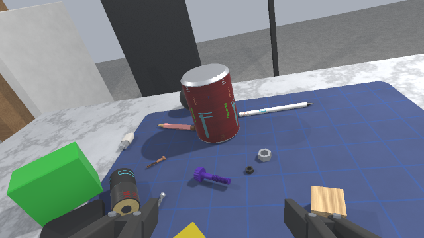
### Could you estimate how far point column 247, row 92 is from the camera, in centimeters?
48.6 centimeters

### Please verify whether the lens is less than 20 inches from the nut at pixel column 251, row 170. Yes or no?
yes

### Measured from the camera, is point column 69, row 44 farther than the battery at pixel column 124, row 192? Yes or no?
yes

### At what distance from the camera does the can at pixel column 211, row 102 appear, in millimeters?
314 millimeters

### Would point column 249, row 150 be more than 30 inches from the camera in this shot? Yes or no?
no

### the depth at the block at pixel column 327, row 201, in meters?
0.205 meters

